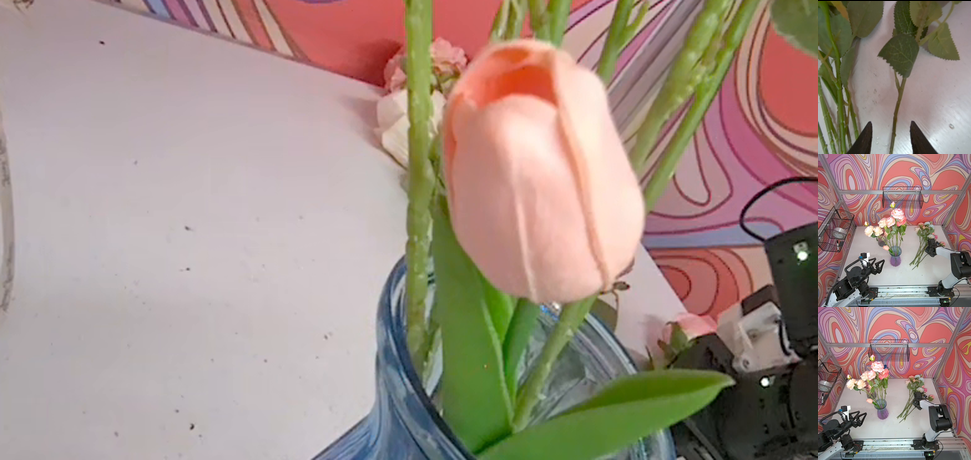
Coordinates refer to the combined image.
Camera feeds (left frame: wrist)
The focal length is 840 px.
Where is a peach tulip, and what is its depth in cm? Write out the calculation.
Pixel: (538, 169)
Edges: (490, 47), (578, 300)
Size in pixels = √((578 − 490)² + (300 − 47)²) = 268 px
Real size ≈ 4.1 cm
Depth = focal length × real size ÷ size in pixels = 840 × 4.1 ÷ 268 = 12.9 cm
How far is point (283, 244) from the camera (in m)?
0.575
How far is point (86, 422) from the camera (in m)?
0.403
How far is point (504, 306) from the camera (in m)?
0.180
